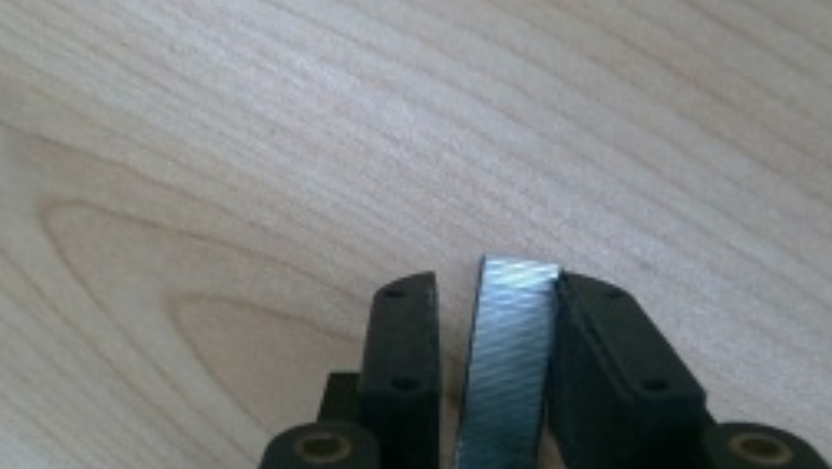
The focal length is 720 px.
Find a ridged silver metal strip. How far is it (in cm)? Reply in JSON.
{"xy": [506, 378], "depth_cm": 9.5}
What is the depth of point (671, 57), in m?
0.12
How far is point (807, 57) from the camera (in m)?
0.12
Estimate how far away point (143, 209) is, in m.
0.12
